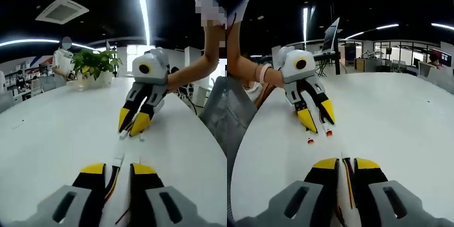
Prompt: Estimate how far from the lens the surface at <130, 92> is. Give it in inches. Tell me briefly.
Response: 9.0 inches.

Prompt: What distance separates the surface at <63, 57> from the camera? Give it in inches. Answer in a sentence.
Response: Its depth is about 44.5 inches.

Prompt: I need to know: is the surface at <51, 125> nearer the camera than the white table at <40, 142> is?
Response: nope

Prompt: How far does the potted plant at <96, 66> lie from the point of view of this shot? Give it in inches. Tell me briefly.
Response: 24.0 inches.

